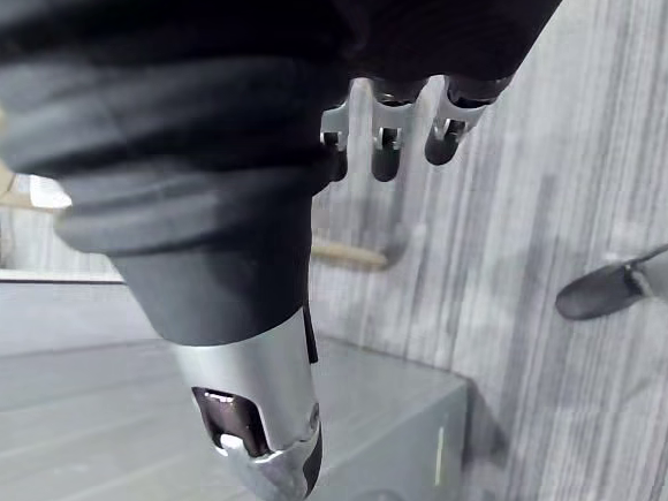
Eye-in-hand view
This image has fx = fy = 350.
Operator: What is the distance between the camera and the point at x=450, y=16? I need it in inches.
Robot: The point at x=450, y=16 sits about 2.7 inches away.
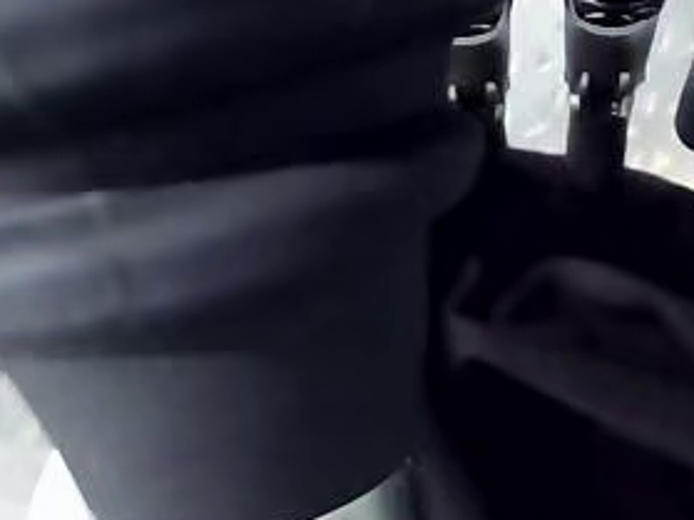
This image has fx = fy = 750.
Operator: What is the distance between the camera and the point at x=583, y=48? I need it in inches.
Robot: The point at x=583, y=48 sits about 5.4 inches away.
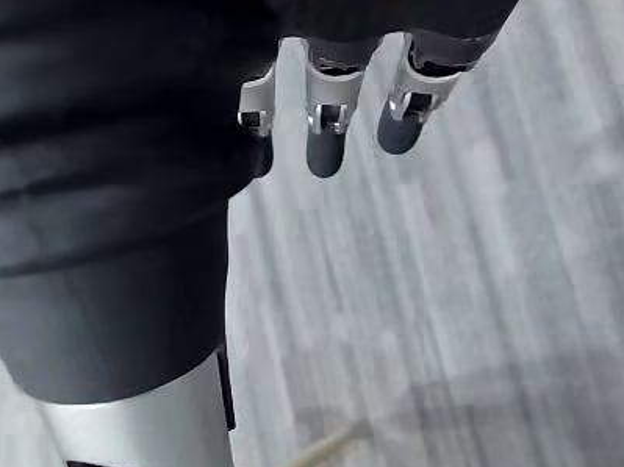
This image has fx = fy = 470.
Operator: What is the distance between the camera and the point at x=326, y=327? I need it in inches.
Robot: The point at x=326, y=327 sits about 33.4 inches away.
